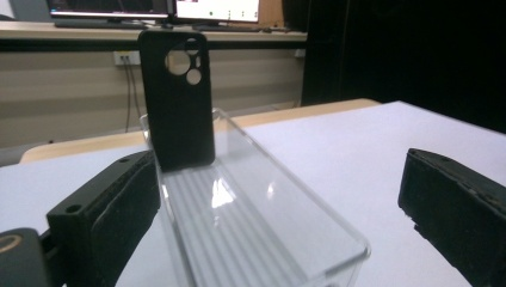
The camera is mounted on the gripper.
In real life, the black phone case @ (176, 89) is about 16.4 centimeters long.
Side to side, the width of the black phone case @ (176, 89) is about 7.7 centimeters.
